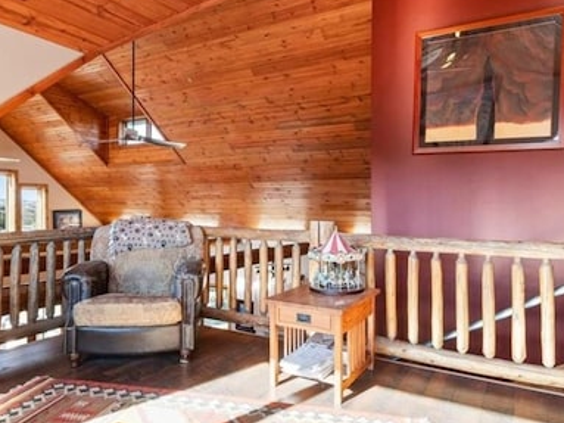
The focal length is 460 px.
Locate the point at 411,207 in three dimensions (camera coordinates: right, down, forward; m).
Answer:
(1.10, -0.04, 3.95)

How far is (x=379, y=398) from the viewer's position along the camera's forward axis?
2601 millimetres

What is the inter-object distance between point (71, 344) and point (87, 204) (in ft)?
23.7

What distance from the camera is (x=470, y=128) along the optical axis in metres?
3.65

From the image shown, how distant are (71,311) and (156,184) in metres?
5.27

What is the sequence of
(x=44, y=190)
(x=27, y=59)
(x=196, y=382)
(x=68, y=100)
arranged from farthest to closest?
(x=44, y=190), (x=68, y=100), (x=27, y=59), (x=196, y=382)

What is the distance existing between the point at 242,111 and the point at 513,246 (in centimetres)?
413

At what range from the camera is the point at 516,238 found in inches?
140

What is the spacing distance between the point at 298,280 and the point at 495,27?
246cm

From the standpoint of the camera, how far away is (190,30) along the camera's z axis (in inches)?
207

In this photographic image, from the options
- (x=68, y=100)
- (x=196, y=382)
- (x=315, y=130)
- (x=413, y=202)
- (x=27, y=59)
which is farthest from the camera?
(x=68, y=100)

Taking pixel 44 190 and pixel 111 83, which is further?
pixel 44 190

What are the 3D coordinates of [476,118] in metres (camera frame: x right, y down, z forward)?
(1.53, -0.73, 3.62)

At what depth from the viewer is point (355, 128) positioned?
5691 millimetres

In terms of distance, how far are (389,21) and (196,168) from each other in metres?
4.22

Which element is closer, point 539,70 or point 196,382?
point 196,382

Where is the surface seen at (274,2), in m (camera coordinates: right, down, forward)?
(-0.08, -2.17, 4.69)

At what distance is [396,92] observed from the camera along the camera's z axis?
13.0 ft

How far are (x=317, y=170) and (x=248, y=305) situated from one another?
3110 millimetres

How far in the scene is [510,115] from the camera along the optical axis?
11.5 feet

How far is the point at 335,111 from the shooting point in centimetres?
559

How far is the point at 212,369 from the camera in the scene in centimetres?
301

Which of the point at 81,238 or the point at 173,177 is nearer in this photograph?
the point at 81,238
